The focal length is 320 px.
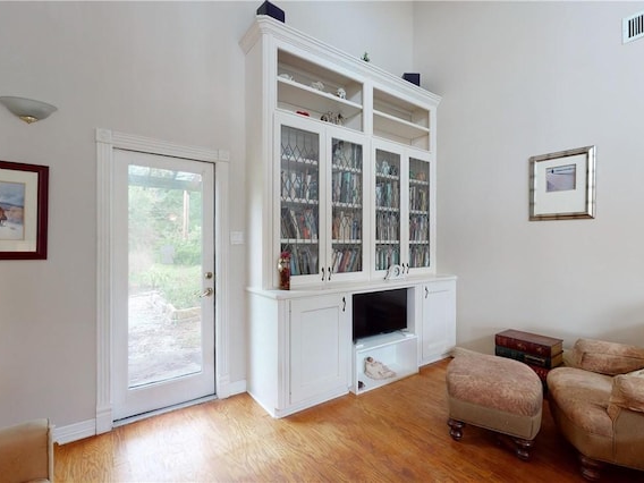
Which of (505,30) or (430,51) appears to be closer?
(505,30)

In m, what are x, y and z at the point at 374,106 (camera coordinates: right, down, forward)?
(0.59, -1.51, 3.52)

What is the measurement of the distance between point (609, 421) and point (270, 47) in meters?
3.16

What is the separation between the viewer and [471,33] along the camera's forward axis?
339 cm

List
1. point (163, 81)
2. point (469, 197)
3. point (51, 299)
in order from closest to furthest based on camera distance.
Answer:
point (51, 299)
point (163, 81)
point (469, 197)

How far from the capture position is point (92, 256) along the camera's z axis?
2080 millimetres

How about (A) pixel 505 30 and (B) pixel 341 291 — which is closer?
(B) pixel 341 291

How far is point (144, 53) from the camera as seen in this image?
2279 millimetres

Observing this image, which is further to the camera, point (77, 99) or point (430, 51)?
point (430, 51)

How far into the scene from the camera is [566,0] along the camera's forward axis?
273cm

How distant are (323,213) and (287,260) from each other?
558 mm

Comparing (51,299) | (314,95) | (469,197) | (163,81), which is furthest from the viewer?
(469,197)

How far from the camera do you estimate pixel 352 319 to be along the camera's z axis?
2.69m

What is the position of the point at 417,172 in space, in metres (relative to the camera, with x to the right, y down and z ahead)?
(1.07, -0.76, 3.53)

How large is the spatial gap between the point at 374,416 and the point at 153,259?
6.57ft

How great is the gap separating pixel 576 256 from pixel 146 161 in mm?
3542

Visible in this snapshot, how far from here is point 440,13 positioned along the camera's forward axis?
3.65 metres

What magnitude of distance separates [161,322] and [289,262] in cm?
107

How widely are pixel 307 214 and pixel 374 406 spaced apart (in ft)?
5.32

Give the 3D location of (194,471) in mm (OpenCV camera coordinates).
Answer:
(-714, 1284, 1753)

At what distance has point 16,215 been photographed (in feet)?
6.08

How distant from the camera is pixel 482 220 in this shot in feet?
10.9

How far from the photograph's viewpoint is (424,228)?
361 centimetres
